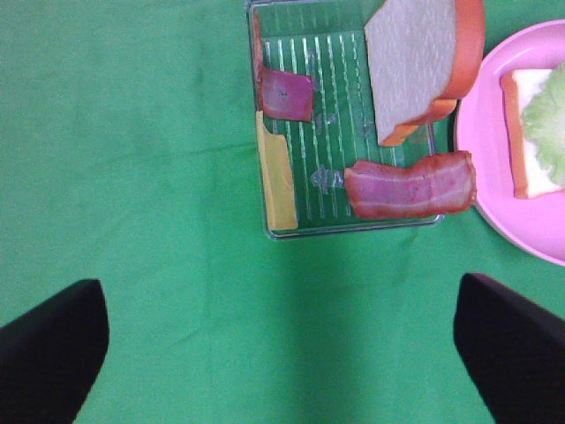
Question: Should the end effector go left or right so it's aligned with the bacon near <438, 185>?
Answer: Right

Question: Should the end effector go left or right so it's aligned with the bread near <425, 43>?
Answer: Right

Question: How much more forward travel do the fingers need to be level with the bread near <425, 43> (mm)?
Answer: 199 millimetres

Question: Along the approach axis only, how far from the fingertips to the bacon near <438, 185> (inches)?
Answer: 7.8 inches

